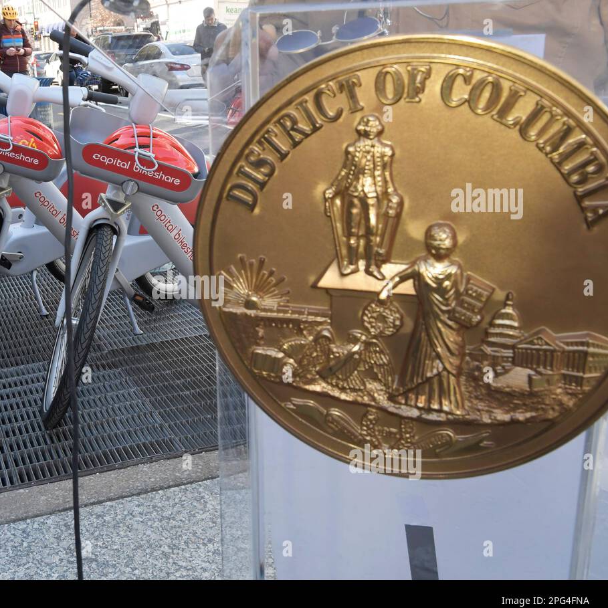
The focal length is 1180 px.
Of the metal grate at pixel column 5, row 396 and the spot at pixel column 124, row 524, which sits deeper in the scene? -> My answer is the metal grate at pixel column 5, row 396.
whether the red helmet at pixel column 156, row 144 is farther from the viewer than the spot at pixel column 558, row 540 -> Yes
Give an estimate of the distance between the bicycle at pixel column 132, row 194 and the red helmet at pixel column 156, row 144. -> 17.9 centimeters
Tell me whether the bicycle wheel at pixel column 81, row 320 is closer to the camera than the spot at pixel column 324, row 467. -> No
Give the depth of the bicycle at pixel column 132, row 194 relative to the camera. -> I'd estimate 352.8 centimeters.
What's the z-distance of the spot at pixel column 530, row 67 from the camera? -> Approximately 194.4 centimeters.
